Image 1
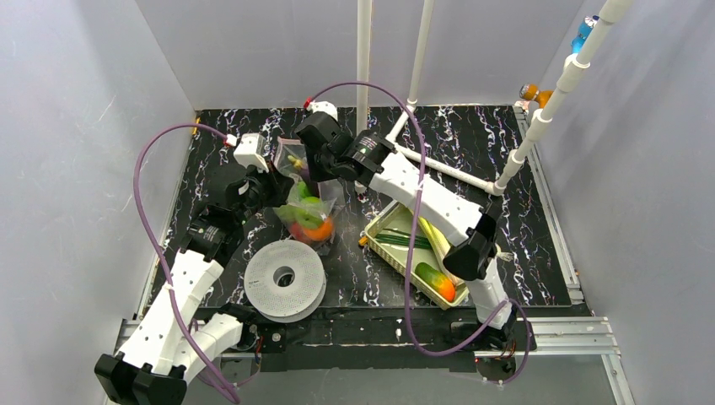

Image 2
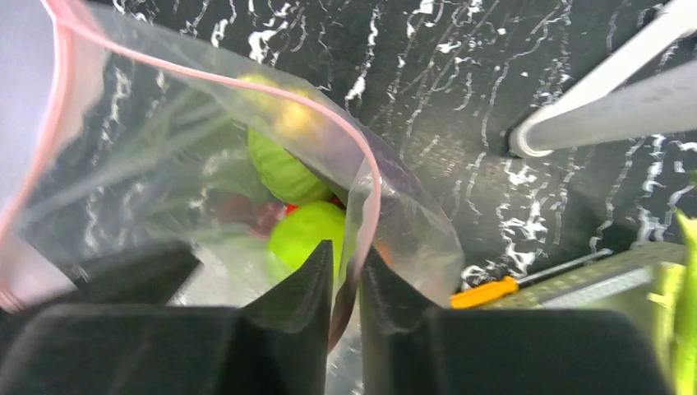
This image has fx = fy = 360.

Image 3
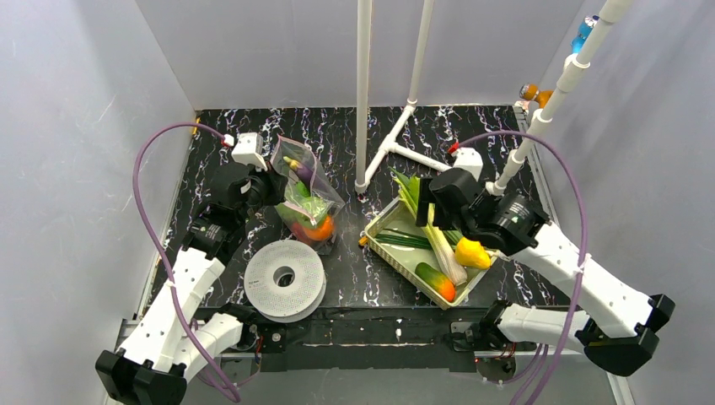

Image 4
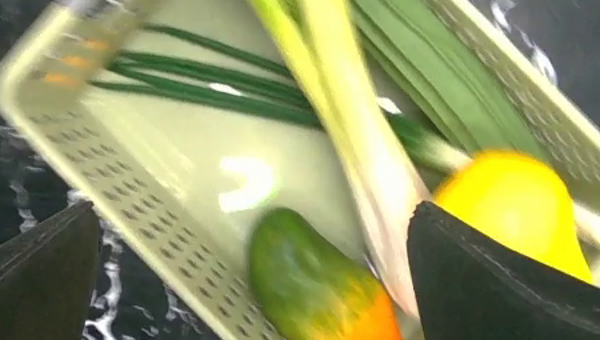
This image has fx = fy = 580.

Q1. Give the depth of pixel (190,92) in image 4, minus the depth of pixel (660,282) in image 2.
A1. 4.2 inches

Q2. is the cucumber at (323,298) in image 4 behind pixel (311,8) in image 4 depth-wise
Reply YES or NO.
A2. YES

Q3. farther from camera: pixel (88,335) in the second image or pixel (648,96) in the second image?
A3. pixel (648,96) in the second image

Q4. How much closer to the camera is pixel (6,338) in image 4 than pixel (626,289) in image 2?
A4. 7.0 inches

